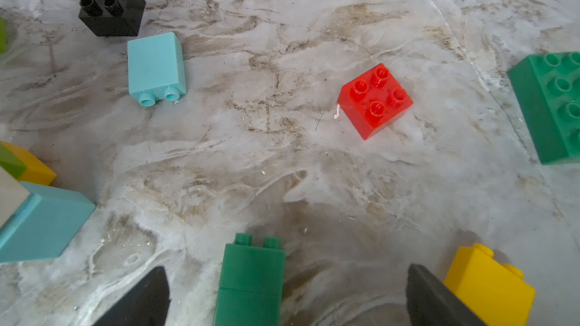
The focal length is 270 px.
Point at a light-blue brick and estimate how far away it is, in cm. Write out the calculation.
Position in the image: (155, 54)
Edge pixels: (151, 36), (159, 99)
Span in the image = √((159 - 151)² + (99 - 36)²) = 64 px
Actual span ≈ 4.1 cm
Depth = focal length · actual span / span in the image = 270 · 4.1 / 64 = 17.3 cm
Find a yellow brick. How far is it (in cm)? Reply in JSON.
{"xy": [487, 284], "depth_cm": 13.2}
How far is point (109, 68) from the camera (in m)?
0.192
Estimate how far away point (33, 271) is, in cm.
14.9
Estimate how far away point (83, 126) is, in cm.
17.8
